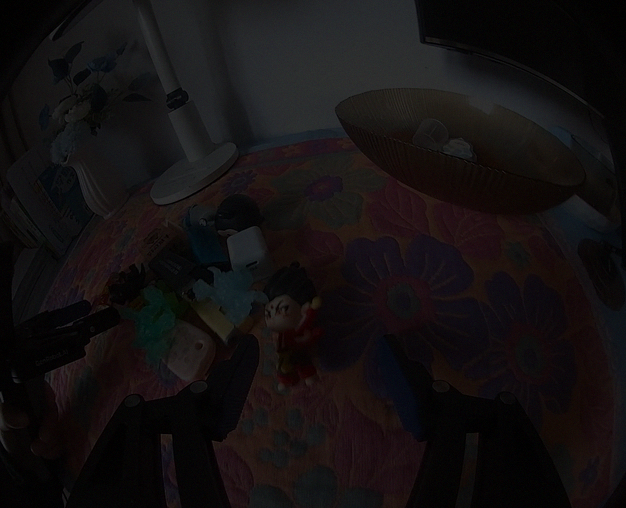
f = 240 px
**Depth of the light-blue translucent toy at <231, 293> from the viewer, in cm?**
13.6 cm

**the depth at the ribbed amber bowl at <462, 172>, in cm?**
11.1 cm

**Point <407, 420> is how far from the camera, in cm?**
7.0 cm

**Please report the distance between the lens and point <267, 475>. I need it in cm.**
8.9 cm

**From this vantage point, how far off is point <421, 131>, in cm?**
23.3 cm

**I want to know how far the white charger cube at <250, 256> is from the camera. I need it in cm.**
15.0 cm

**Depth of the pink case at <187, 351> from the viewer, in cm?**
12.9 cm

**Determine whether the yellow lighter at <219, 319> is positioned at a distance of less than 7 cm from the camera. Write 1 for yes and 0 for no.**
0

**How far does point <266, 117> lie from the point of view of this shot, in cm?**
34.9 cm

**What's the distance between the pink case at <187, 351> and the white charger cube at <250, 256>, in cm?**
7.3 cm

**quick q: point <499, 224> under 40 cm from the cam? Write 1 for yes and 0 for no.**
1

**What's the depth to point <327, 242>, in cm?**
17.8 cm

